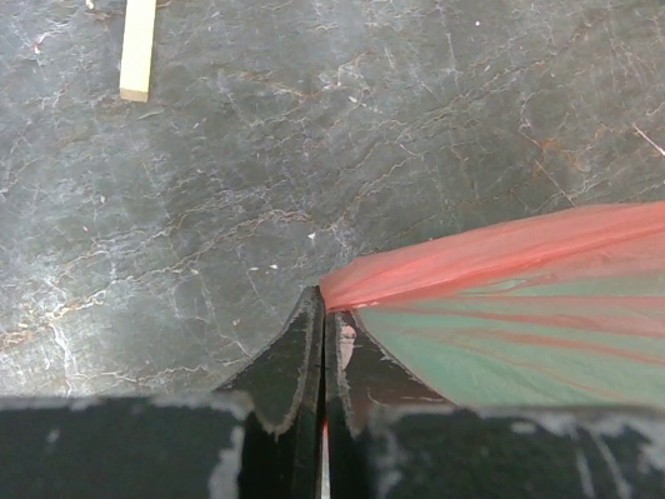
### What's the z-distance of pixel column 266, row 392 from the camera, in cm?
Somewhere near 8.0 centimetres.

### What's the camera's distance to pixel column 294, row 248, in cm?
It's roughly 28.8 centimetres from the lens.

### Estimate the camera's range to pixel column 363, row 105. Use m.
Estimated at 0.298 metres.

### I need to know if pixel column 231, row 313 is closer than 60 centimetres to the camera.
yep

